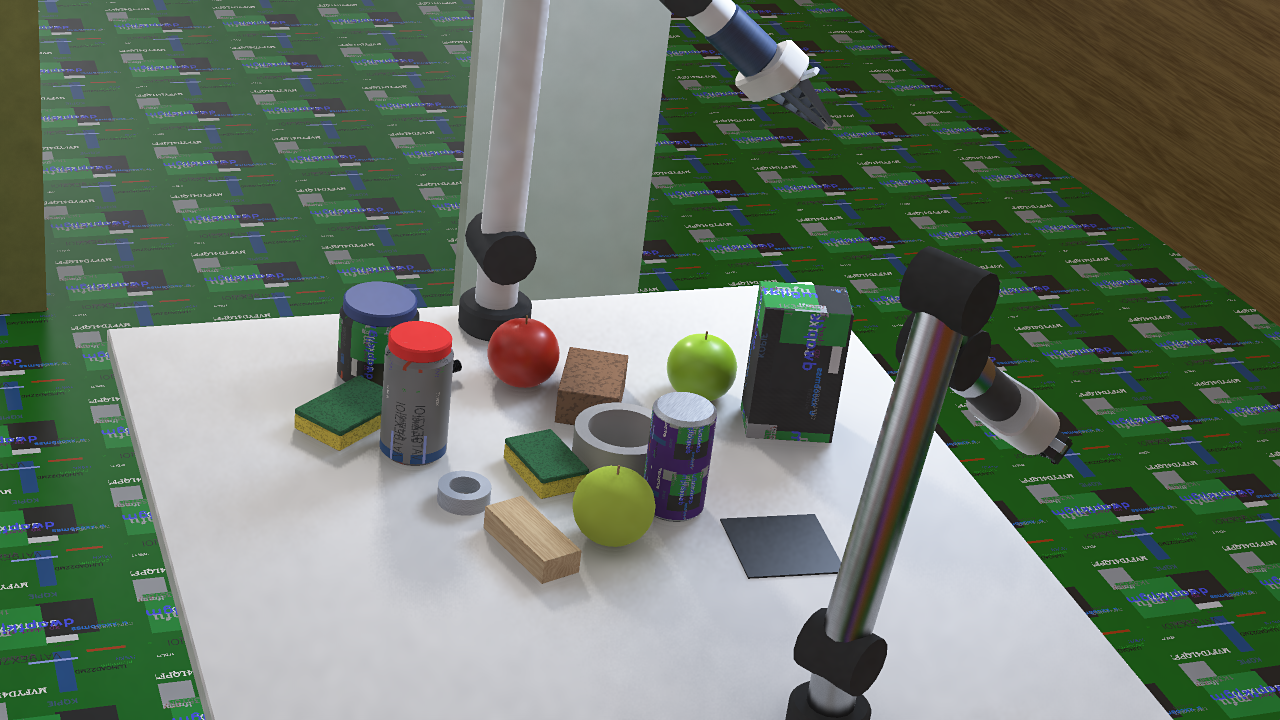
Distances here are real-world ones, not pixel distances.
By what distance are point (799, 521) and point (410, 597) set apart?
17.01 inches

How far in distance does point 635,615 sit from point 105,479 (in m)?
1.941

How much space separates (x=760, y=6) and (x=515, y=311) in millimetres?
3823

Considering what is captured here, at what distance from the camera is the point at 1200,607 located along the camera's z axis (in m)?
3.859

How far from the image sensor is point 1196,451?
4329 mm

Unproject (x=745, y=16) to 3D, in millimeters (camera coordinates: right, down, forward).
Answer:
(121, -395, 2543)

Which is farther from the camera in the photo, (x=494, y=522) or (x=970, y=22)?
(x=970, y=22)

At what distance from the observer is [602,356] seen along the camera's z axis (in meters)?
2.478

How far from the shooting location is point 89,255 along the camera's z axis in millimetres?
4537

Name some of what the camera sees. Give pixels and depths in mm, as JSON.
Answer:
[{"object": "block", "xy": [532, 539], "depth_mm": 2177}]

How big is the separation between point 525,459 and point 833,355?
1.173 ft

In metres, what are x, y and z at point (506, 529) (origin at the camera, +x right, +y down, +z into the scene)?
(-0.133, 0.168, 2.194)

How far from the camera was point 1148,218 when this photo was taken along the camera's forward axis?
17.037 ft

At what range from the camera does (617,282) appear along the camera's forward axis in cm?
427.8

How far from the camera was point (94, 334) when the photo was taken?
4.263 meters

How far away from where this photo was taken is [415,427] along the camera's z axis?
2288mm

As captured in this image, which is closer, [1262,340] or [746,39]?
[746,39]

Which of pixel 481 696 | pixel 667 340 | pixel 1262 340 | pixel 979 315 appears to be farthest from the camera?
pixel 1262 340
